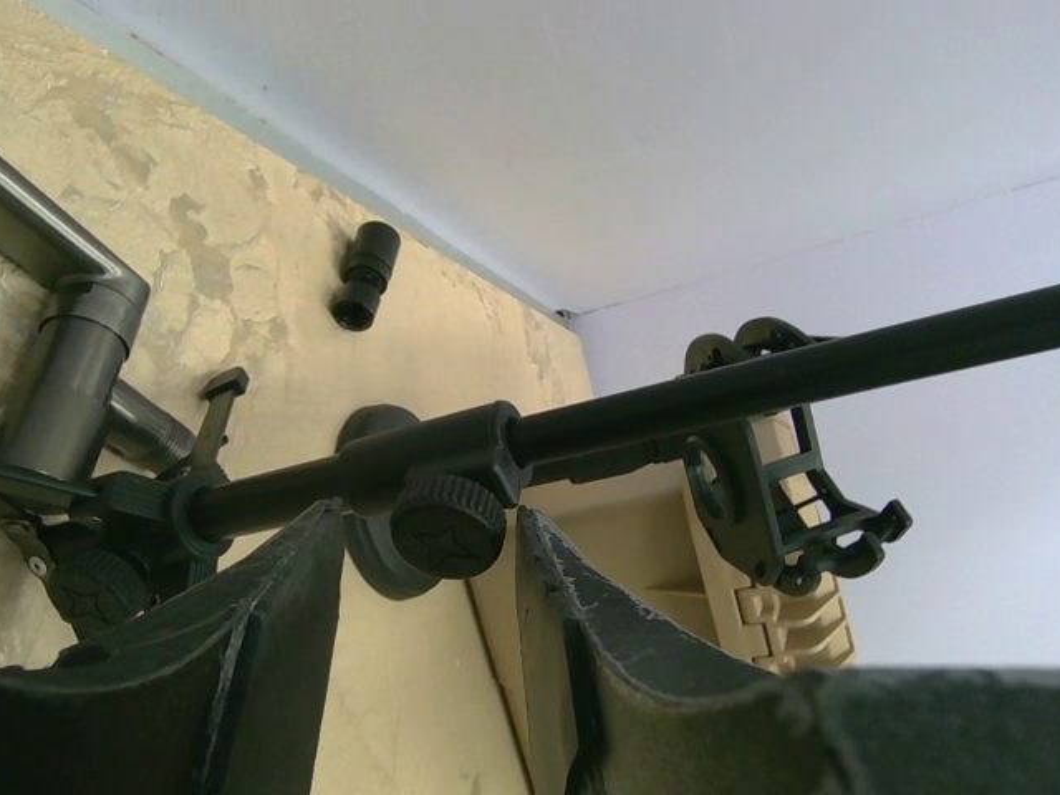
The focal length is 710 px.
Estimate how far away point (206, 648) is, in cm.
7.4
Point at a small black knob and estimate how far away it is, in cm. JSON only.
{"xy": [449, 514], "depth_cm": 13.1}
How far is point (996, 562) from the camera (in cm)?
79.0
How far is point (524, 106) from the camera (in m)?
0.449
